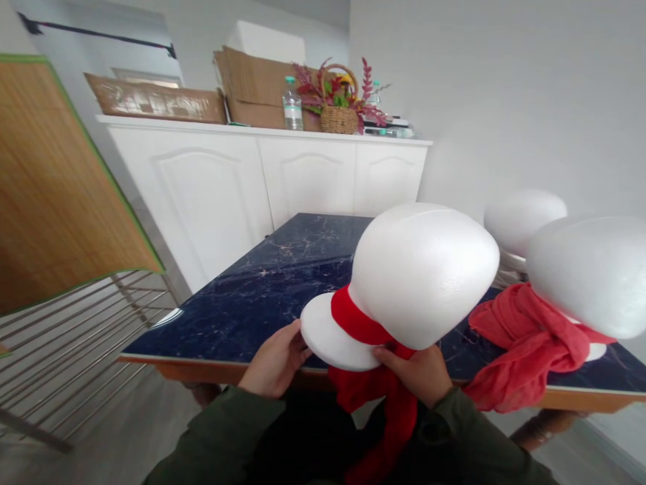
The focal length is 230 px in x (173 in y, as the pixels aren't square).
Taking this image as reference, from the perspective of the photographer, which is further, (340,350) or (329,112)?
(329,112)

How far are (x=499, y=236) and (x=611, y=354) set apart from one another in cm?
33.9

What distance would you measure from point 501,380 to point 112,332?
168.2cm

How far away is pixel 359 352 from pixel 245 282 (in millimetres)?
354

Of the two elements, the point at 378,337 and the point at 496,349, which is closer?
the point at 378,337

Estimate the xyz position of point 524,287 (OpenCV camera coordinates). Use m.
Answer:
(0.367, 0.109, 0.364)

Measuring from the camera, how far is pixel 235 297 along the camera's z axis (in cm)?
52.1

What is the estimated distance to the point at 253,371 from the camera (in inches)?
11.81

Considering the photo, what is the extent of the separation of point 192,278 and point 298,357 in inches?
40.55

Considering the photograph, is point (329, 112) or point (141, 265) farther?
point (141, 265)

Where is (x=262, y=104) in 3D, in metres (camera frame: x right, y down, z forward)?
(-0.216, -0.690, 0.932)

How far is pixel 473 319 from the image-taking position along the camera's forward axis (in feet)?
1.322

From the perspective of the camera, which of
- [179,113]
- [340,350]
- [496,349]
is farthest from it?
[179,113]

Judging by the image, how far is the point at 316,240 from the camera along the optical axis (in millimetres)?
784

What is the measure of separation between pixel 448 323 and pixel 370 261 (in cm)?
12.4

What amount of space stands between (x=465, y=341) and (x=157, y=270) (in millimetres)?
1163

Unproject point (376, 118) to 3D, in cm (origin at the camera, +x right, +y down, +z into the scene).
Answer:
(23.8, -72.6, 99.1)

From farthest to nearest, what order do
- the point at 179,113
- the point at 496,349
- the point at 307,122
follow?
the point at 307,122
the point at 179,113
the point at 496,349

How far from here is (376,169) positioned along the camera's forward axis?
1075mm

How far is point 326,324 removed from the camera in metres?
0.311

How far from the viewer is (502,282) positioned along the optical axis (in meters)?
0.485

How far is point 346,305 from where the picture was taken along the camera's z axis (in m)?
0.325

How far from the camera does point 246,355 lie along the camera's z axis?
38.7cm
